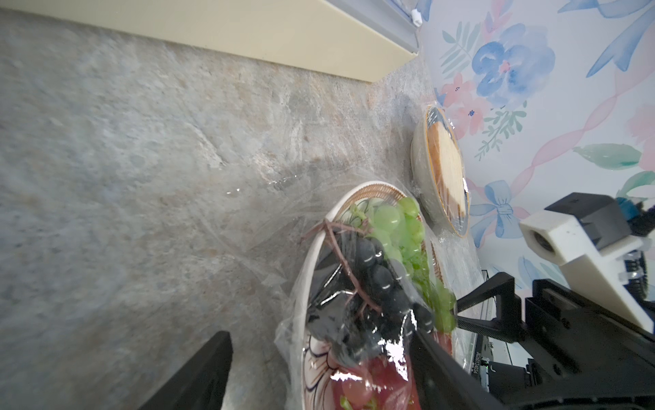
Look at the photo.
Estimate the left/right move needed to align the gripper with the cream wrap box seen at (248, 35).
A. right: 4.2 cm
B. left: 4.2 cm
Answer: B.
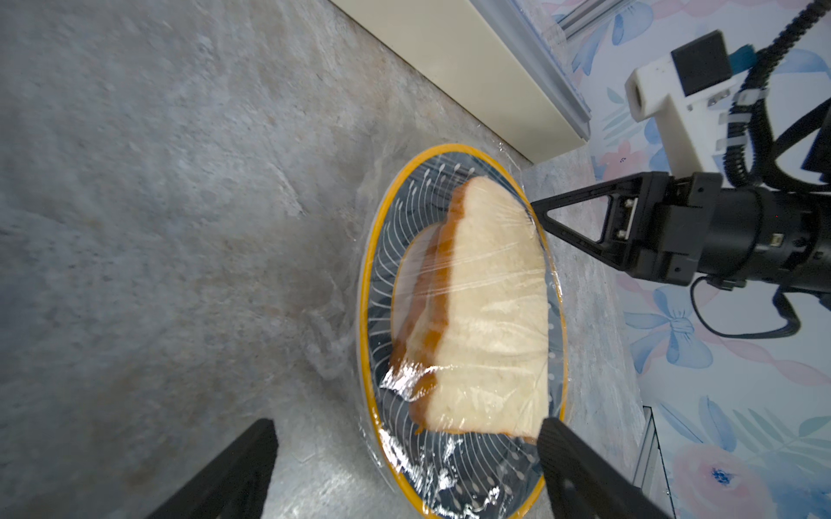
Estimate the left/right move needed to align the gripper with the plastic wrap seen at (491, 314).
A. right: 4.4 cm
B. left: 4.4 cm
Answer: A.
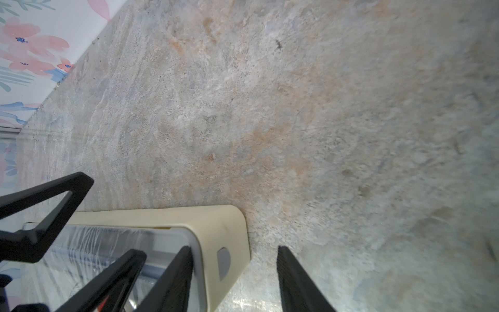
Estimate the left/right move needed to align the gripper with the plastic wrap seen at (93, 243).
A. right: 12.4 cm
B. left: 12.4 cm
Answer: B.
